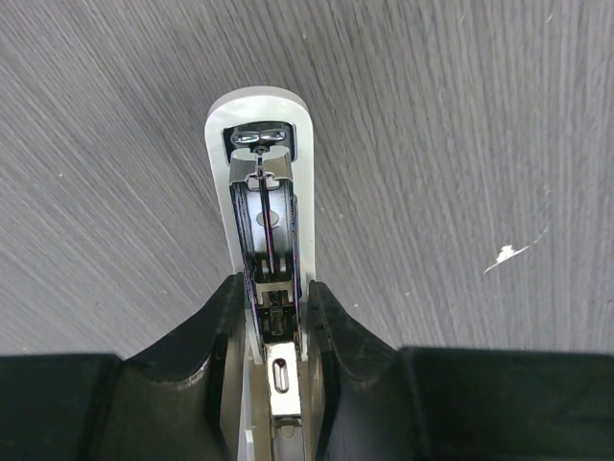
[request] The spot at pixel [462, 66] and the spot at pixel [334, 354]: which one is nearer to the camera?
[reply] The spot at pixel [334, 354].
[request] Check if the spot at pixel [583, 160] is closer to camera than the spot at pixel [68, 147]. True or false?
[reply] True.
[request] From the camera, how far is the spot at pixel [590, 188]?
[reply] Approx. 16.8 centimeters.
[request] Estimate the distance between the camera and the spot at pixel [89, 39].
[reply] Approx. 14.9 centimeters.
